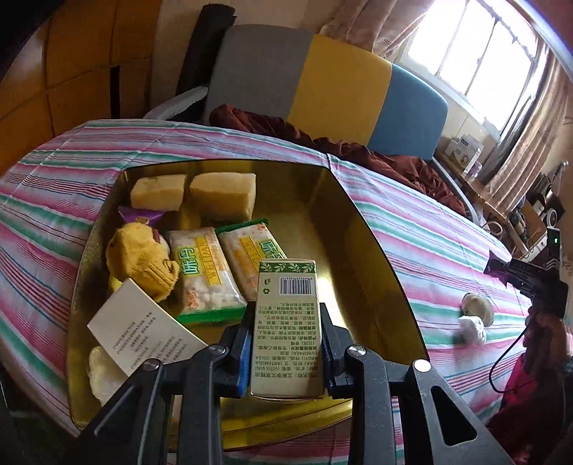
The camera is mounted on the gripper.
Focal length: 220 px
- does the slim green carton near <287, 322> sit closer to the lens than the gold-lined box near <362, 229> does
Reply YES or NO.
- YES
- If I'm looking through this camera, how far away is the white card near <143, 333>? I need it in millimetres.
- 106 millimetres
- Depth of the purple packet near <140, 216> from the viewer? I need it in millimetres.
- 180 millimetres
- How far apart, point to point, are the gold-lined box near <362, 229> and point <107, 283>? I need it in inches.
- 10.9 inches
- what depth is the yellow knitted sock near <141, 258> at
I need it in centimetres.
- 13.7 centimetres
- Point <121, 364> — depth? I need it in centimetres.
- 9.1 centimetres
